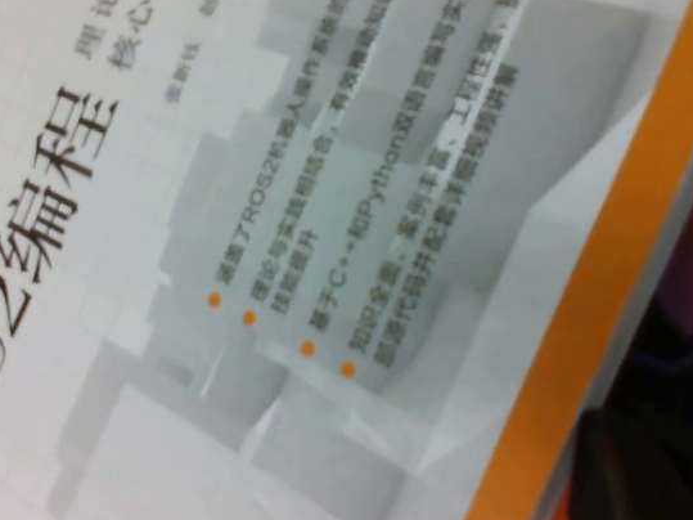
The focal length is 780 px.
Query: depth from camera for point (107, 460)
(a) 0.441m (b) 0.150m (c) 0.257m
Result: b
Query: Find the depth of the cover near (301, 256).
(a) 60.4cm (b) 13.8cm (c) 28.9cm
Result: b
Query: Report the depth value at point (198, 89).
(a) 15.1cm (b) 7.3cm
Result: a
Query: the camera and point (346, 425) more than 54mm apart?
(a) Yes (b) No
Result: a
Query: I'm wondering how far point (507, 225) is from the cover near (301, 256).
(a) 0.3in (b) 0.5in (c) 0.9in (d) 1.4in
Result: d
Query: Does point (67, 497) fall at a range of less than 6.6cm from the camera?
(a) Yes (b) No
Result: b
